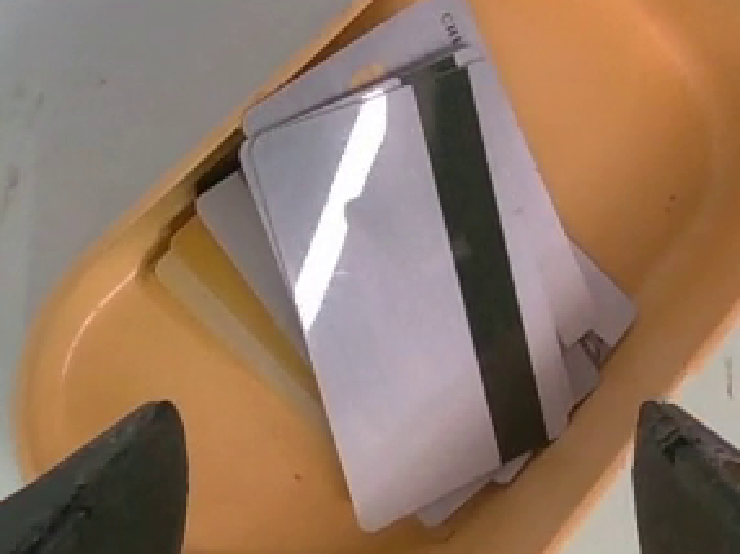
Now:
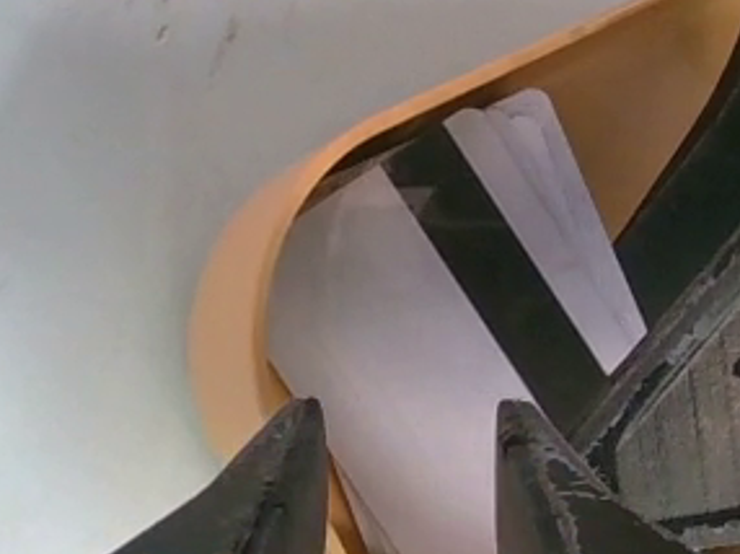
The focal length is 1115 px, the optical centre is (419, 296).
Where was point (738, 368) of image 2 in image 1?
moved
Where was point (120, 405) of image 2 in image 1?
out of view
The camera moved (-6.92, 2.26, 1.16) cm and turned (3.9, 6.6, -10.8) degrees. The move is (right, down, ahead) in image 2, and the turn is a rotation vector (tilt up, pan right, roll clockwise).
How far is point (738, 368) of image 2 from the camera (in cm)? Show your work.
Match in image 1: it moved, so can't triangulate
Estimated depth ≈ 14.9 cm
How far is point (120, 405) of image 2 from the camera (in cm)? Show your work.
Match in image 1: out of view, so can't triangulate
Estimated depth ≈ 19.0 cm
